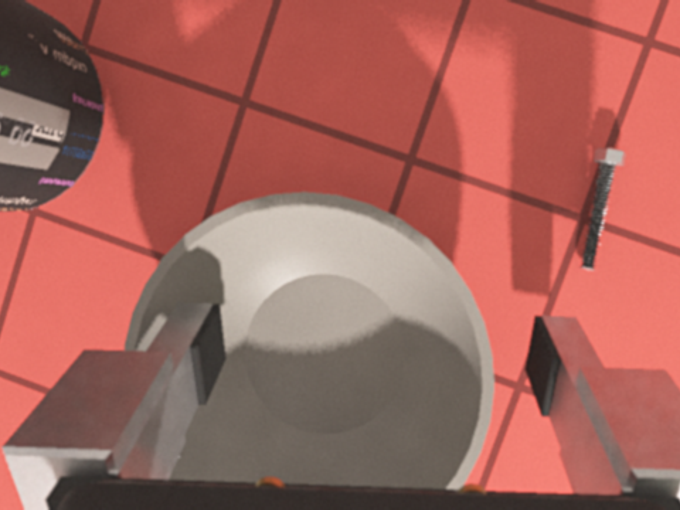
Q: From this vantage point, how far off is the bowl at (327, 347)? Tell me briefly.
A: It's 17.2 cm away.
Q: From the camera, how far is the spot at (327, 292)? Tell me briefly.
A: The depth is 17.1 cm.
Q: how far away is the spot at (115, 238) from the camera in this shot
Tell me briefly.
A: The depth is 18.5 cm.
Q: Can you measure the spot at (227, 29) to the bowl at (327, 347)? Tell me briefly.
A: I'd say 10.6 cm.
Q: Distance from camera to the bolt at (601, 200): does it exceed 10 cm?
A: yes
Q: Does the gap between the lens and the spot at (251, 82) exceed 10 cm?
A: yes
